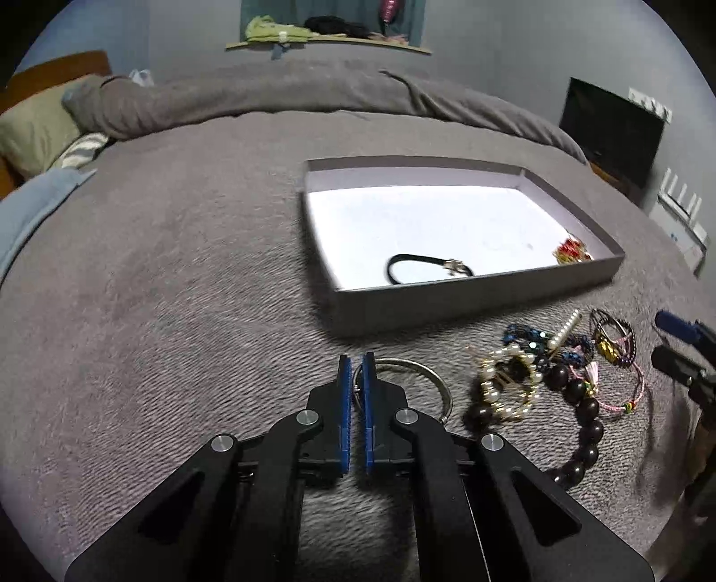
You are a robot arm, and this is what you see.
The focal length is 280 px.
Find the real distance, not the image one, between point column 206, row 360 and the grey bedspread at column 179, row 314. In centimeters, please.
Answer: It comes to 4.7 cm.
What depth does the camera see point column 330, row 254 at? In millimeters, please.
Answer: 196 mm or so.
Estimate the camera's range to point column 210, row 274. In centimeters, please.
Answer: About 17.6 cm from the camera.
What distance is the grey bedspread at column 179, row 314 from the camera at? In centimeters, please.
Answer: 14.9 cm.
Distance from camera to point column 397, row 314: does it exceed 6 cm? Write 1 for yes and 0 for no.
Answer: 1
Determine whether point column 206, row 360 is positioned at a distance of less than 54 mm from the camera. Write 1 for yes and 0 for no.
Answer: 0
